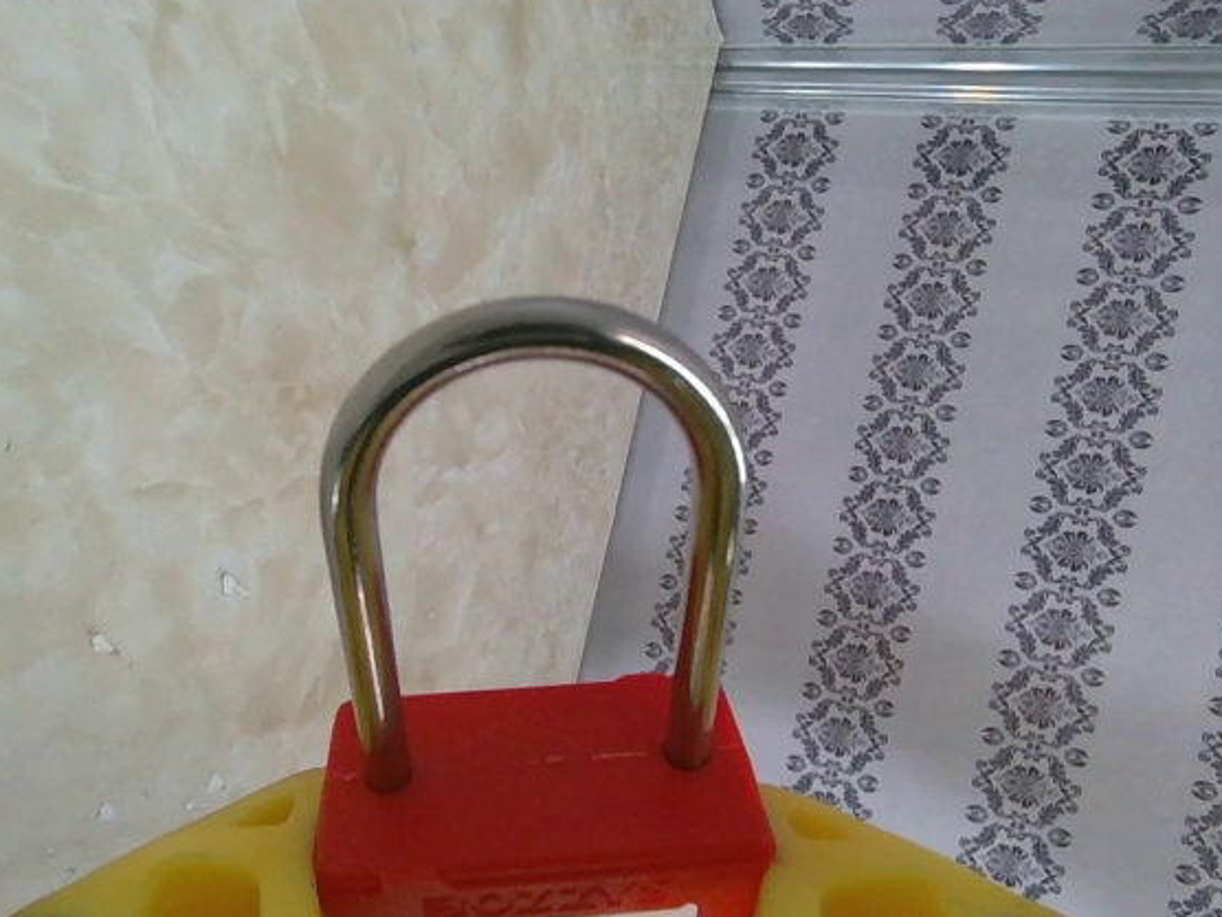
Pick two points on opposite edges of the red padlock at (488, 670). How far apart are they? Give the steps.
True span ~ 3.1 cm
Endpoints: (350, 670), (717, 670)
Apparent span = 717 - 350 = 367 px
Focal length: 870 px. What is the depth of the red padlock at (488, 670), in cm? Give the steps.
Depth = focal length * true span / apparent span = 870 * 3.1 / 367 = 7.3 cm
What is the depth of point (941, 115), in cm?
70.6
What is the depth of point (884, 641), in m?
0.68
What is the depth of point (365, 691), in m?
0.07
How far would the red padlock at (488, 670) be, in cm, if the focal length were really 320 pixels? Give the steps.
Depth = focal length * true span / apparent span = 320 * 3.1 / 367 = 2.7 cm
